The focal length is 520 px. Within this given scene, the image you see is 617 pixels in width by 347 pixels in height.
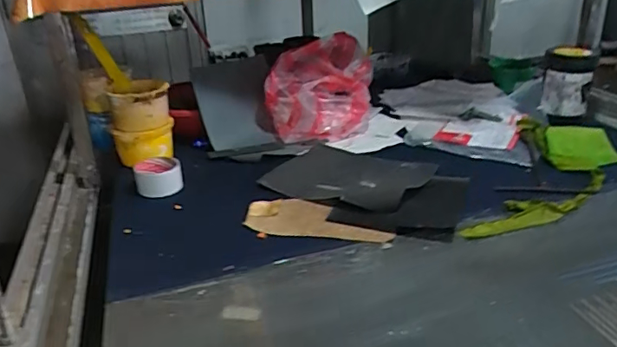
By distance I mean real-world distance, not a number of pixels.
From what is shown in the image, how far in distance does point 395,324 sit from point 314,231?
25.0 cm

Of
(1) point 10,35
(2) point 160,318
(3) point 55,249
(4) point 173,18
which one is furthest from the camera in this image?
(4) point 173,18

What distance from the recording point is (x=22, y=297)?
2.374ft

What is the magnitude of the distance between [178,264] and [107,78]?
20.75 inches

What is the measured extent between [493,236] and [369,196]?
223mm

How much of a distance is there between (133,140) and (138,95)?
10.3 cm

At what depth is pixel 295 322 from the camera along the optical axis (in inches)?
25.27

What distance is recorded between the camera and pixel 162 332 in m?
0.632

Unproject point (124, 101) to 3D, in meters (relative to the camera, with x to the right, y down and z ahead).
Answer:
(-0.357, -0.140, 1.004)

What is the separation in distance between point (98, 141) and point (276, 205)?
0.515m

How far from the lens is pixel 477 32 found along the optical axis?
171.2 centimetres

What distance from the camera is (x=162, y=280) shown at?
0.737 meters

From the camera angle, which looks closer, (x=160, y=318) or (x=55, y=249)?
(x=160, y=318)

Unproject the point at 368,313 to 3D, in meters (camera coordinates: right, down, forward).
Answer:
(0.075, 0.175, 0.646)

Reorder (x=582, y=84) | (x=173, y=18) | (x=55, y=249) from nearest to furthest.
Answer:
1. (x=55, y=249)
2. (x=582, y=84)
3. (x=173, y=18)

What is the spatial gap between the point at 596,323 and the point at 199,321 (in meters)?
0.483

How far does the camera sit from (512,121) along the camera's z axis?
1.224 metres

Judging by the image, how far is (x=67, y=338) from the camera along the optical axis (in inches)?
25.08

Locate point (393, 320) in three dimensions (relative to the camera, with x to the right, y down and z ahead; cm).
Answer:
(10.4, 18.0, 63.4)

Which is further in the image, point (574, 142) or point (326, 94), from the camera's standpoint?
point (326, 94)

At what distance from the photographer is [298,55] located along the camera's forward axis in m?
1.163

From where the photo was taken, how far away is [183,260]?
2.568 feet

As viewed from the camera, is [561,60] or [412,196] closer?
[412,196]
